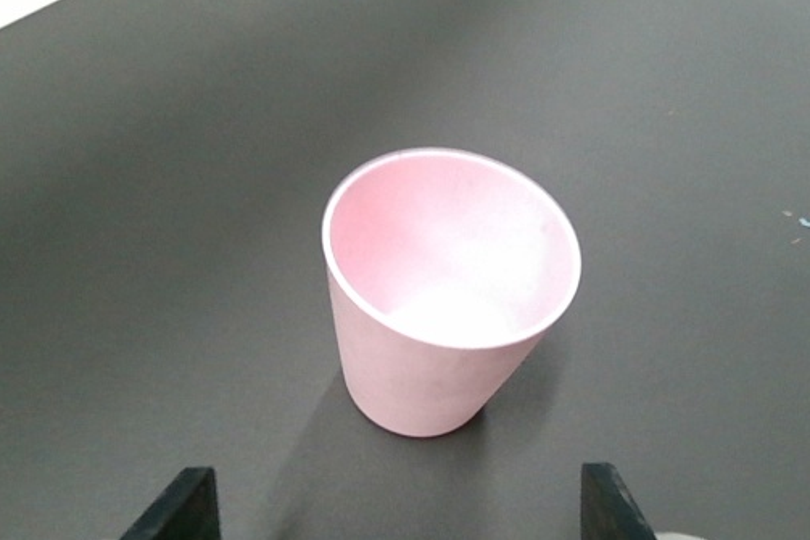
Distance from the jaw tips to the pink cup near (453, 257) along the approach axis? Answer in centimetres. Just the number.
7.3
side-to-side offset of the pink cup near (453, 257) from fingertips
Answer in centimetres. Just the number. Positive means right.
+1.4
